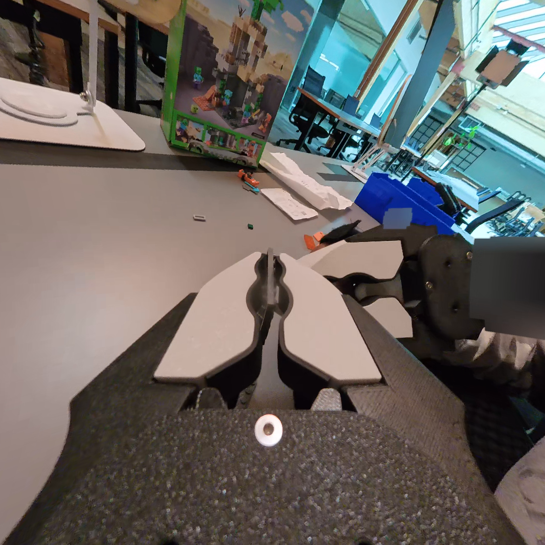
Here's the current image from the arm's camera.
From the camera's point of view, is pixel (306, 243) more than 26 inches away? no
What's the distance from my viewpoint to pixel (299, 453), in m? 0.046 meters
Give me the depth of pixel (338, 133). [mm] 3752 millimeters
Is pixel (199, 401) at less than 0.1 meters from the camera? yes
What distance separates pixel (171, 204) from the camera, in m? 0.308 meters
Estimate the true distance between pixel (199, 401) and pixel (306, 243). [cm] 35.5 centimeters
